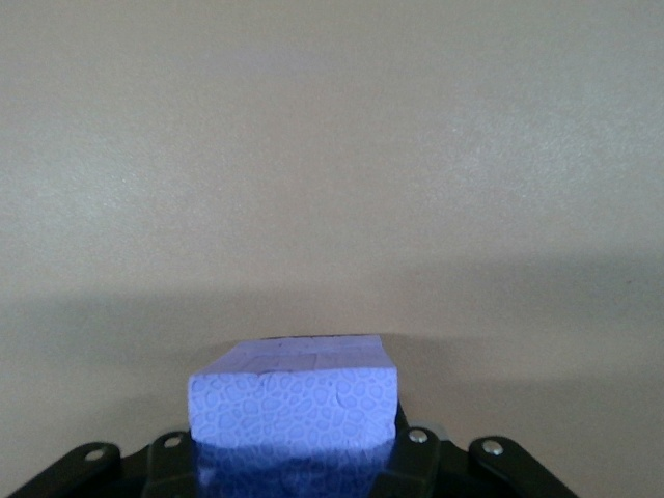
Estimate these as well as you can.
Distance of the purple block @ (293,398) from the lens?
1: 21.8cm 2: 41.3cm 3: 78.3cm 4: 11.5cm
4

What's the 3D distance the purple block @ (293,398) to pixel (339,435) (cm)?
1.7cm.

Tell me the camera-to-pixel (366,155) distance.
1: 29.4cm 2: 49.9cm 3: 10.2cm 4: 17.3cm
4

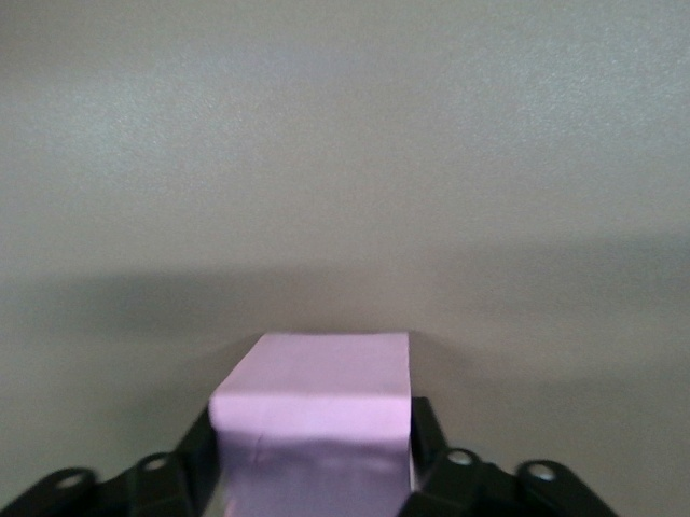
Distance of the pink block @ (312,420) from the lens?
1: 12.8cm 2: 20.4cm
1

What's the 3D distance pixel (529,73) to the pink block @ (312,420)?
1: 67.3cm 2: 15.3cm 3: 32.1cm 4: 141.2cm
2

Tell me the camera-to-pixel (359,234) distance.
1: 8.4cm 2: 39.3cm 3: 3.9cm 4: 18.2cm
4

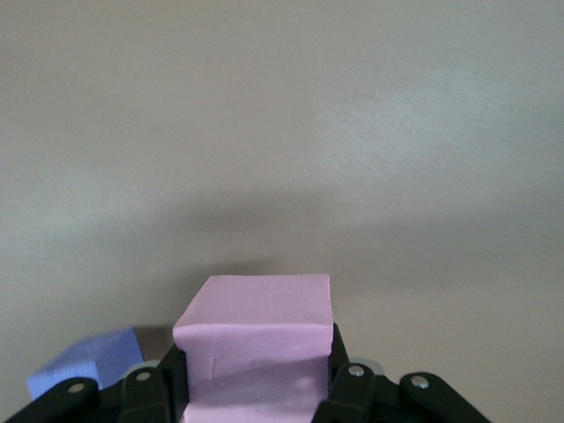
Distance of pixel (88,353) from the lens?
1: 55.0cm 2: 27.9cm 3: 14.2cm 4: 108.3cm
2

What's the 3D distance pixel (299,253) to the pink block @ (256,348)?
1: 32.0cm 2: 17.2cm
2

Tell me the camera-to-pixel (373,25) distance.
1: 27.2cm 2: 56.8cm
1

